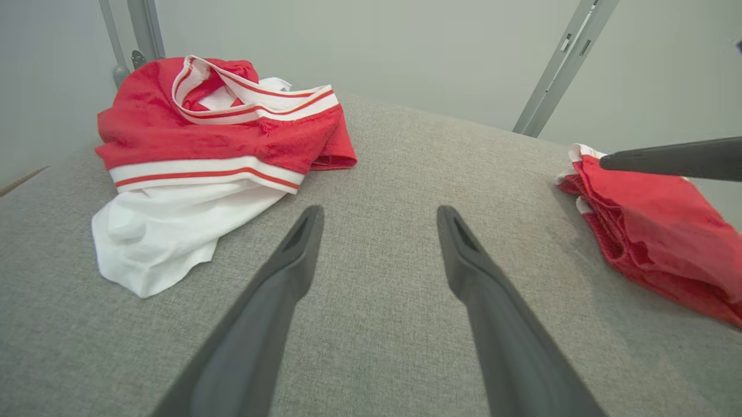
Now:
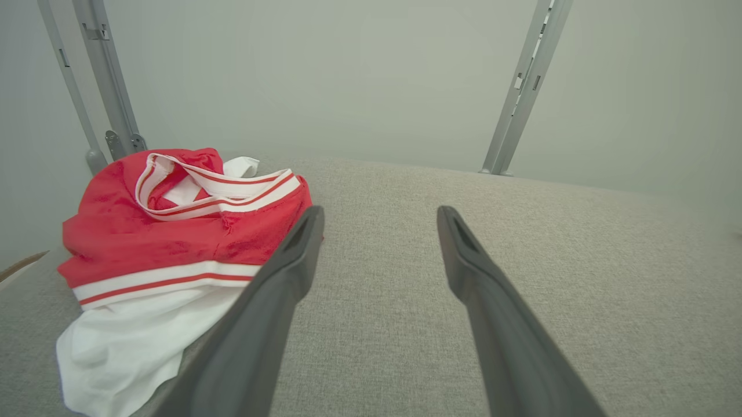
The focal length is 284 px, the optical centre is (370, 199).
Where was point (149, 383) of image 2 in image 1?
[183, 263]
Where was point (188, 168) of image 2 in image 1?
[225, 75]
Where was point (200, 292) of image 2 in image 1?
[238, 186]
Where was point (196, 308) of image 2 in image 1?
[232, 204]
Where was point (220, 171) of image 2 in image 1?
[257, 83]
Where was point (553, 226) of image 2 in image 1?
hidden
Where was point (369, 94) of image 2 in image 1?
[405, 38]
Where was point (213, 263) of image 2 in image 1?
[253, 159]
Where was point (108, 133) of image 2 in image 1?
[134, 53]
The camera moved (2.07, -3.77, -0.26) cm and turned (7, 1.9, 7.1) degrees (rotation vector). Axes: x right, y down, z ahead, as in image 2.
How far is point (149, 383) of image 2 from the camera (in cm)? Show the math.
In image 1: (183, 263)
Lens distortion: too large to triangulate
Estimated depth ~ 16.2 cm
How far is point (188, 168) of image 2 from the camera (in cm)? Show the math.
In image 1: (225, 75)
Lens distortion: small
Without the rotation = (225, 75) rotated by (-7, -1.9, -7.1) degrees = (207, 131)
Disparity in y = 131 - 168 = -37 px
Pixels from centre = 131 - 199 = -68 px
Depth = (focal length * move down - pixels from centre * move ahead) / disparity = (284 * (-3.77) - (-68) * (-0.26)) / (-37) = (-1070.68 - 17.68) / (-37) = -1088.36 / (-37) = 29.4 cm
